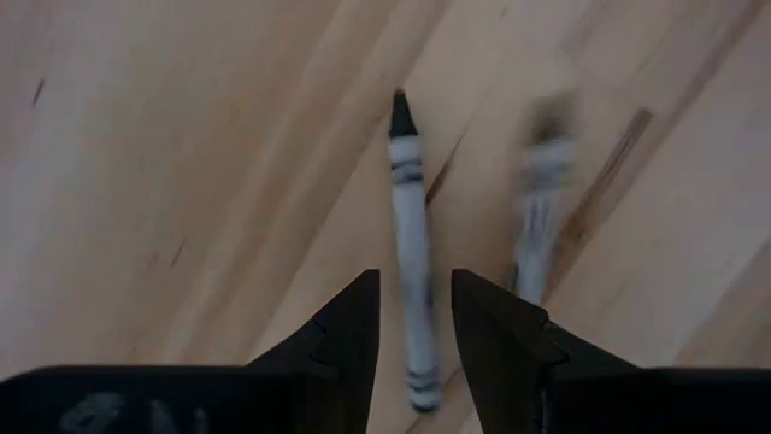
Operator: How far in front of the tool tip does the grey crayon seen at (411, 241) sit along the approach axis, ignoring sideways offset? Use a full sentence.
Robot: Moving straight along its axis, the tool tip reaches the level of the grey crayon seen at (411, 241) after 0.6 cm.
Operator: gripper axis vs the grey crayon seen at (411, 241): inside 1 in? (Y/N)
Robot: Y
